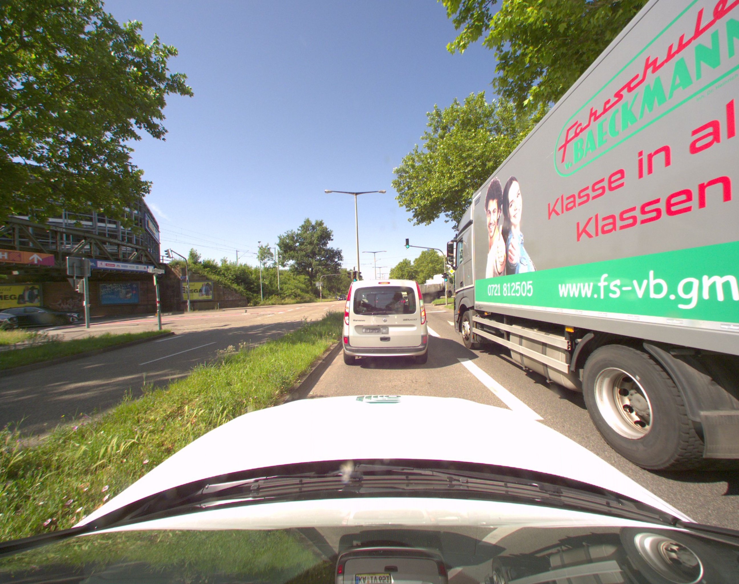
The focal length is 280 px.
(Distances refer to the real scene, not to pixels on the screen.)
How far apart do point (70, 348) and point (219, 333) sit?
469 centimetres

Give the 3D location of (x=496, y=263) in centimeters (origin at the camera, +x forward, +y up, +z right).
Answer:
(509, 49, 225)

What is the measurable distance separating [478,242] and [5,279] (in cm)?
4874

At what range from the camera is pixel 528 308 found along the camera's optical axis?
4068 mm

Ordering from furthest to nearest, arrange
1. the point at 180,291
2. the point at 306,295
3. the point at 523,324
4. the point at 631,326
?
the point at 306,295 > the point at 180,291 > the point at 631,326 > the point at 523,324

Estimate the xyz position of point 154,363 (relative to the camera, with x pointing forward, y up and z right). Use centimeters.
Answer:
(703, -184, -558)

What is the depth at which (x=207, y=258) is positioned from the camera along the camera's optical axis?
43631 millimetres

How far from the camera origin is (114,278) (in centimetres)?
3570

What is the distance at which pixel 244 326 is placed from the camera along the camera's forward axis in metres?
15.6

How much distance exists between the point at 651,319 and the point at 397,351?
3.72 meters

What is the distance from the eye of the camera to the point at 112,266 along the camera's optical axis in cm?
3052

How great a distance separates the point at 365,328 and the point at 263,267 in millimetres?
55490

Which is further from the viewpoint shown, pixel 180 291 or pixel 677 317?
pixel 180 291

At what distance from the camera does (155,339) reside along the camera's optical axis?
1209cm

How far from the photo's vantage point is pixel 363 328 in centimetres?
553

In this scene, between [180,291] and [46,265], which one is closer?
[46,265]

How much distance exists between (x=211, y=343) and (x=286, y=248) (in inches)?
2523

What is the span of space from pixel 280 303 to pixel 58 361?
3856cm

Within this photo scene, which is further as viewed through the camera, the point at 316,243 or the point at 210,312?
the point at 316,243

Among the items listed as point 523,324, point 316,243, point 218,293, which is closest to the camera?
point 523,324

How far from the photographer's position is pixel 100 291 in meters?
33.7

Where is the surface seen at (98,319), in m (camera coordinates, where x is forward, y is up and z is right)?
(27.62, -2.84, -27.62)

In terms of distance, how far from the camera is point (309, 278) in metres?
73.7
